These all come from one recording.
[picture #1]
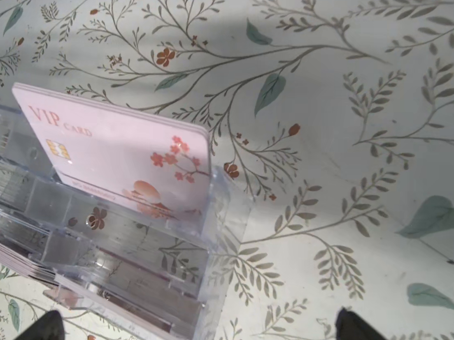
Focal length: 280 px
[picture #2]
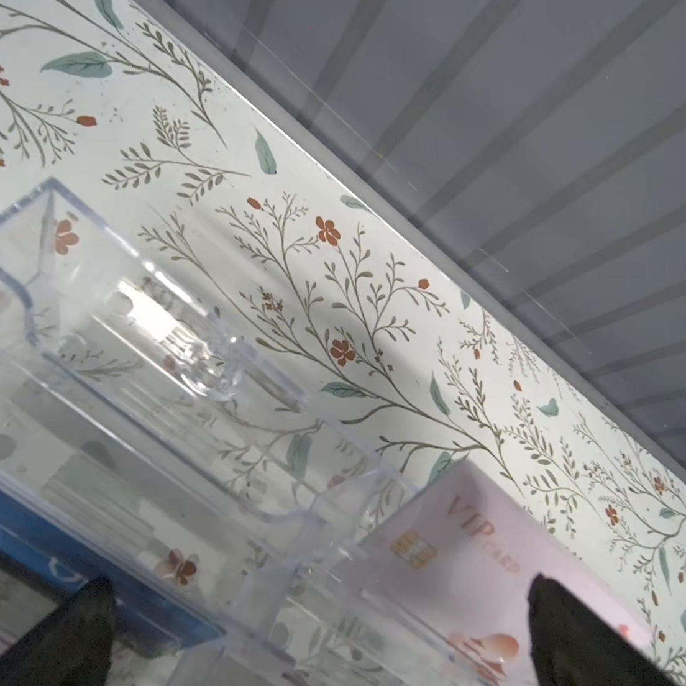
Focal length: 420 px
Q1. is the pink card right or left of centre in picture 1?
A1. Left.

